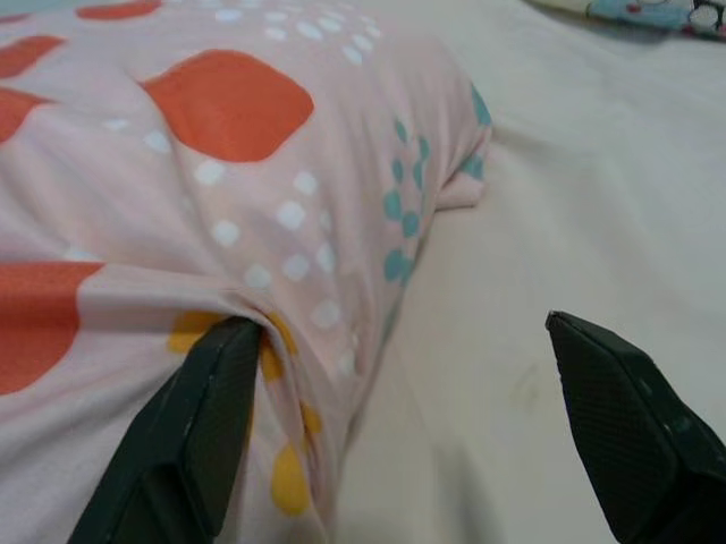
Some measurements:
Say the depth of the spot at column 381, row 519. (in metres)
Approx. 0.201 meters
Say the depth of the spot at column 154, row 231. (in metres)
Approx. 0.108 meters
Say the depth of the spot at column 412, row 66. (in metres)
Approx. 0.239 meters
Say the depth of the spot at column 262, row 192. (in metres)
Approx. 0.139 meters
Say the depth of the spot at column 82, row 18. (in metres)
Approx. 0.191 meters
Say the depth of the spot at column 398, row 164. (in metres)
Approx. 0.210 meters
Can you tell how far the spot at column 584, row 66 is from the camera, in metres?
Approx. 0.418 meters
